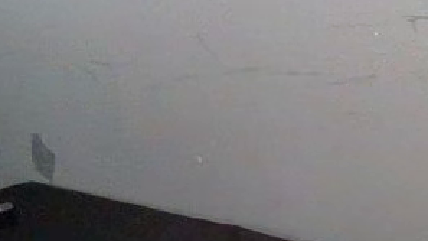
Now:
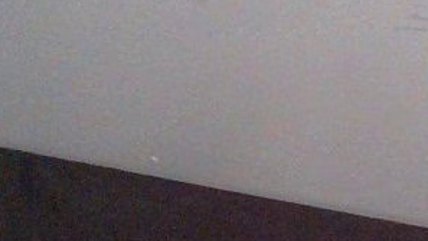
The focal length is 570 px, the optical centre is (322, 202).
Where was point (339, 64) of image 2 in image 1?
out of view
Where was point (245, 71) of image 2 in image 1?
out of view
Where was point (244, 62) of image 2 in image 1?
out of view
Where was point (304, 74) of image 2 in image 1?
out of view
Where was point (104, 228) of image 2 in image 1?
out of view
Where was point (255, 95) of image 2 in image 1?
out of view
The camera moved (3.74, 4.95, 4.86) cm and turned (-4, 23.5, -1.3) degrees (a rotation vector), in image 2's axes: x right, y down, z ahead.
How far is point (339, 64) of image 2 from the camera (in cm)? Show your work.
In image 1: out of view, so can't triangulate
Depth by eye ≈ 37.9 cm
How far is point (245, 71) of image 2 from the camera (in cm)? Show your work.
In image 1: out of view, so can't triangulate
Depth by eye ≈ 39.6 cm
